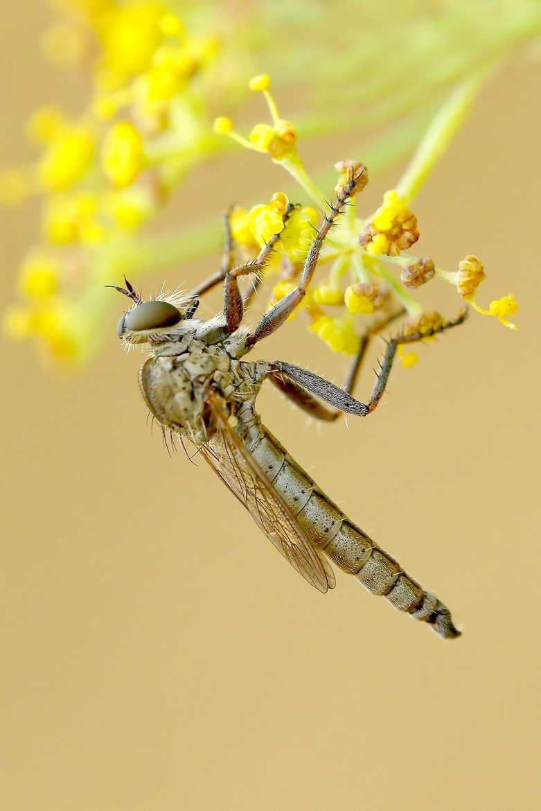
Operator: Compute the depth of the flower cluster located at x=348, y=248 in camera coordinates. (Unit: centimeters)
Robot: ~5.0cm
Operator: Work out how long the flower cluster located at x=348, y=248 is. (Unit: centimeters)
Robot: ~1.2cm
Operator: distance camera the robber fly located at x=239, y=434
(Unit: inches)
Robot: ~2.3in
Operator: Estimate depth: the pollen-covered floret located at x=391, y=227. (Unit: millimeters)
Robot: ~49mm
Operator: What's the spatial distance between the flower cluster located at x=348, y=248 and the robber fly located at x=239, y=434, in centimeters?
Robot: ~1.1cm
